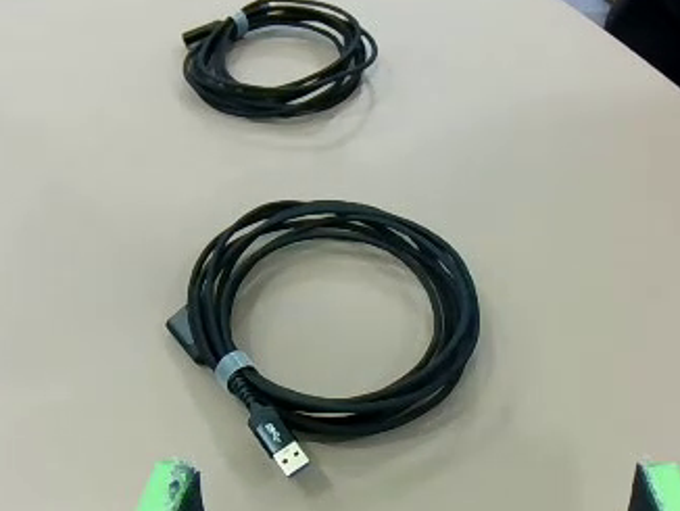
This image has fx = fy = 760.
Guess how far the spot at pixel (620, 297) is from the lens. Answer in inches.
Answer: 16.3 in
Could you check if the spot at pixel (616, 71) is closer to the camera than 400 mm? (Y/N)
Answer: N
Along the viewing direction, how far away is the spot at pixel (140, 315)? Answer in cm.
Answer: 40.1 cm
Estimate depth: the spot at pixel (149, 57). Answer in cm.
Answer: 58.0 cm
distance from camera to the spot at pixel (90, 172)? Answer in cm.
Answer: 48.5 cm
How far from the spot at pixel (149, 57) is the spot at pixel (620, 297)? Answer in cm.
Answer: 40.0 cm
